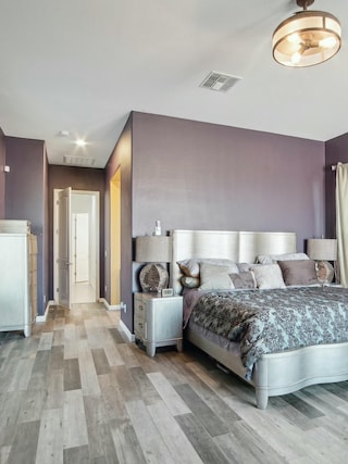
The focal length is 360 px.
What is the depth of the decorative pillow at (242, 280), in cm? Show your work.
Edge pixels: (230, 280), (255, 280)
Actual span ≈ 28.1 cm
Span in pixels = 255 − 230 = 25 px
Distance = focal length × actual span ÷ span in pixels = 360 × 28.1 ÷ 25 = 404.6 cm
